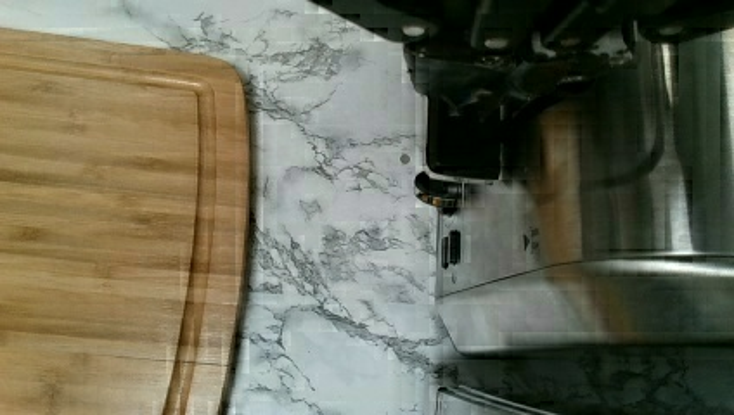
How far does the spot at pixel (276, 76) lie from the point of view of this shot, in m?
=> 0.325 metres
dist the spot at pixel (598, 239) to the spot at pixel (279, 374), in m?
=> 0.193 metres
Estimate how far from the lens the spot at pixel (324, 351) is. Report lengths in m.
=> 0.291 metres
